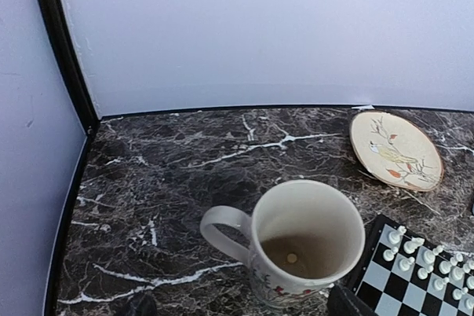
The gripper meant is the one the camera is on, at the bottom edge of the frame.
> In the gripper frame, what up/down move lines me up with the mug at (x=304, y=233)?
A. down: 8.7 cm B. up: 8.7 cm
A. down: 8.7 cm
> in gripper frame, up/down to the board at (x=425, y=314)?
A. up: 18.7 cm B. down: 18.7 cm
B. down: 18.7 cm
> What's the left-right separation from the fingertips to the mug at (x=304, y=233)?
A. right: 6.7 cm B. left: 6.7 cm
A. right: 6.7 cm
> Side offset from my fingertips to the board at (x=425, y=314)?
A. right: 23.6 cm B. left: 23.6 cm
A. right: 23.6 cm
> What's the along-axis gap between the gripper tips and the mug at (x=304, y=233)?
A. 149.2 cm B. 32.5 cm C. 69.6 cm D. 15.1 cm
D. 15.1 cm
